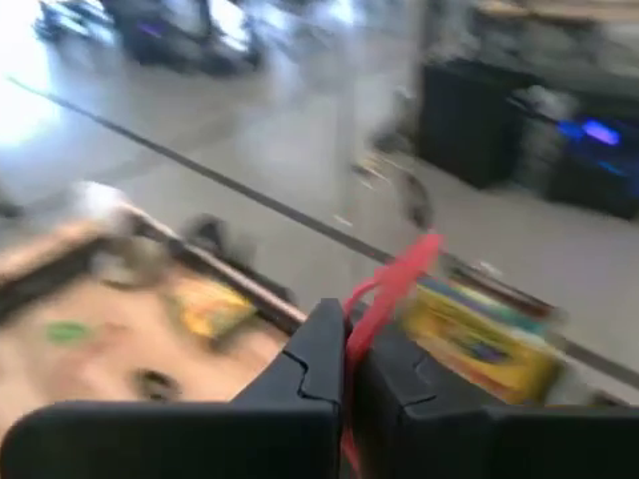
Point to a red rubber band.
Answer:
(394, 288)

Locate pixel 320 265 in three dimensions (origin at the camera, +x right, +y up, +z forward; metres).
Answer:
(0.001, -0.117, 1.949)

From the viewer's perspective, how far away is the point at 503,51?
240.2 cm

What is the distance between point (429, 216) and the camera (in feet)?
7.184

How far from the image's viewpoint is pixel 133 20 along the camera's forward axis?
168.63 inches

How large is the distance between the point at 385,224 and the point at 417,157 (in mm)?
679

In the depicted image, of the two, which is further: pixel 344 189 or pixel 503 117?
pixel 344 189

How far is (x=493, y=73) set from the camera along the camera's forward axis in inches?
88.44

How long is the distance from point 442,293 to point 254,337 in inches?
13.90

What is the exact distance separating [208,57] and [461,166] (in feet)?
10.024

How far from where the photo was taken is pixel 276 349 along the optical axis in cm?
53.7

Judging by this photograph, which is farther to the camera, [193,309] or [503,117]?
[503,117]

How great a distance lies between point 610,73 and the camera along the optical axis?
2233 mm

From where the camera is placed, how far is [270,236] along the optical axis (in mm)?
2145

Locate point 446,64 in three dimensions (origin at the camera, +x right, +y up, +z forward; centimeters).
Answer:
(69.6, 96.0, 237.9)

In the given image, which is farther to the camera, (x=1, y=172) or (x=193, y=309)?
(x=1, y=172)

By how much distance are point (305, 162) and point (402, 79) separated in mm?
1702

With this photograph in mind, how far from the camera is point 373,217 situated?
2.225 meters
